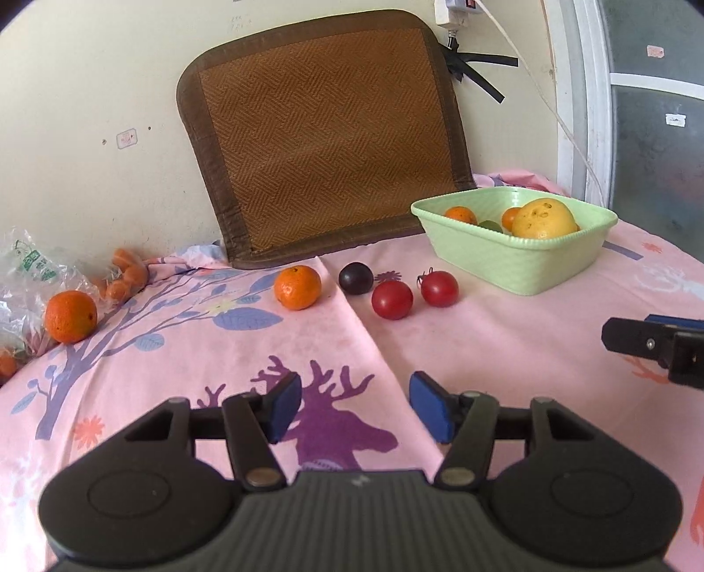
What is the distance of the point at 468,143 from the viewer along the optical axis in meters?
0.49

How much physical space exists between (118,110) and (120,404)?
40.9 cm

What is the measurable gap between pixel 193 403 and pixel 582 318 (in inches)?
11.15

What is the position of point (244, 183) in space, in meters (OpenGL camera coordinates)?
(-0.161, 0.166, -0.416)

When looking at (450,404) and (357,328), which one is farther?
(357,328)

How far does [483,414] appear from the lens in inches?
3.37

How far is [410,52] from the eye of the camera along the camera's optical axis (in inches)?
14.75

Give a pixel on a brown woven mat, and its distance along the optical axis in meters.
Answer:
[321, 140], 0.412 meters

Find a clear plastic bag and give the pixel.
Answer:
(31, 281)

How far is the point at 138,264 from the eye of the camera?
0.40m

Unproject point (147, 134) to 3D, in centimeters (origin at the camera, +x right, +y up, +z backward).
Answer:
(-30.2, 23.8, -34.7)

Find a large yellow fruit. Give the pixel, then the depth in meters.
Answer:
(544,218), 0.247 meters

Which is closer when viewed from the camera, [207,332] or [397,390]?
[397,390]

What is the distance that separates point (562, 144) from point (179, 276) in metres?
0.73

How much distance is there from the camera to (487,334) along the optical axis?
210 millimetres

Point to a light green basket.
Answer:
[519,263]

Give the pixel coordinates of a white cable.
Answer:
(541, 94)

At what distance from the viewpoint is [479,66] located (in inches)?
16.73

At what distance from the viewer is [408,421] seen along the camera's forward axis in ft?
0.52

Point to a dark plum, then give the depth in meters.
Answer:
(355, 276), 0.275 meters

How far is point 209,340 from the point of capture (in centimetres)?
25.0

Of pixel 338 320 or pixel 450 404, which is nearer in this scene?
pixel 450 404

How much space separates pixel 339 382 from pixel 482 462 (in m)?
0.14
